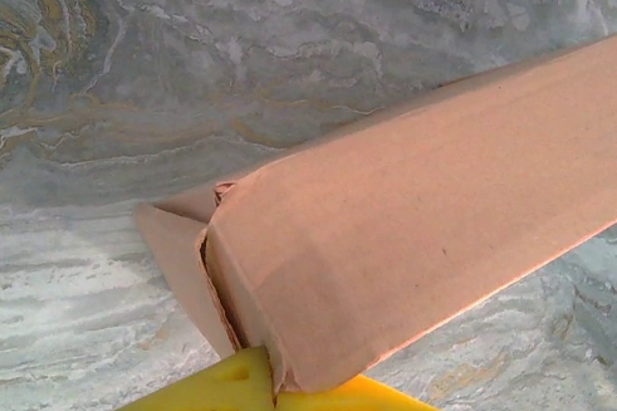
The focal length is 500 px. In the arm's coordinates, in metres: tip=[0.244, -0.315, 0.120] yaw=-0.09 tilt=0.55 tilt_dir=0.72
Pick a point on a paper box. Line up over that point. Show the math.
Paper box: pixel (446, 218)
Spot straight below the gripper: (169, 275)
Error right in the image ≈ 0.030 m
Error up in the image ≈ 0.030 m
Image right, in the arm's axes = (cos(yaw), sin(yaw)) = (cos(-0.09), sin(-0.09)) = (0.996, -0.090)
Image up, in the arm's axes = (-sin(yaw), cos(yaw)) = (0.090, 0.996)
Move = error right · image right + error up · image up = 0.030 · (0.996, -0.090) + 0.030 · (0.090, 0.996) = (0.033, 0.027) m
Target = tip + move = (0.244, -0.315) + (0.033, 0.027) = (0.277, -0.288) m
Distance to move = √(0.033² + 0.027²) = 0.043 m
Lined up already (within 0.02 m)? 0.043 ≥ 0.02, so no
